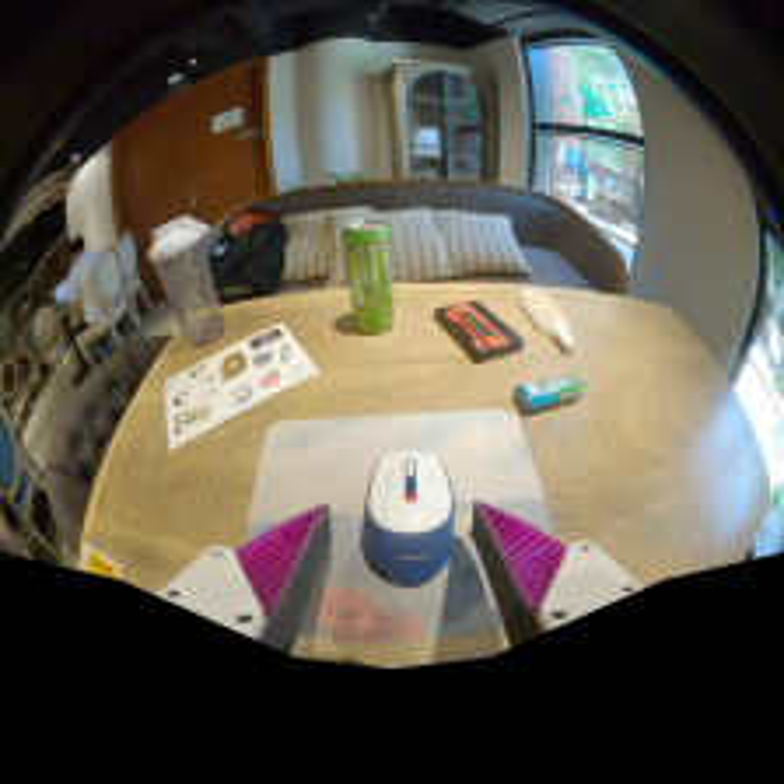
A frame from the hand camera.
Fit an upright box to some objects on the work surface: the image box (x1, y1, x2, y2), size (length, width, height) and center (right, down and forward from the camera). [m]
green and blue cylindrical pack: [514, 374, 584, 413], [0.090, 0.029, 0.023], [0.180, 0.004, 0.311] m

